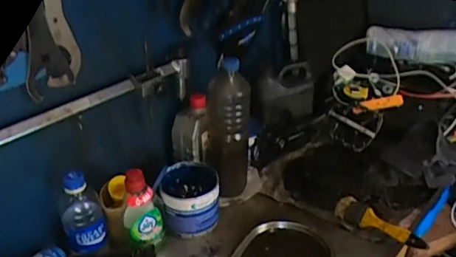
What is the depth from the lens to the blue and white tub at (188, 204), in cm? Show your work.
Edge pixels: (188, 161), (188, 237)
Real span across the view ≈ 13.5 cm
Span in pixels = 237 - 161 = 76 px
Focal length ≈ 450 px
Depth = focal length · real span / span in pixels = 450 · 13.5 / 76 = 79.9 cm
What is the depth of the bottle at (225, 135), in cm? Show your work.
Edge pixels: (229, 56), (227, 197)
Real span across the view ≈ 25.7 cm
Span in pixels = √((229 - 227)² + (197 - 56)²) = 141 px
Depth = focal length · real span / span in pixels = 450 · 25.7 / 141 = 82.0 cm
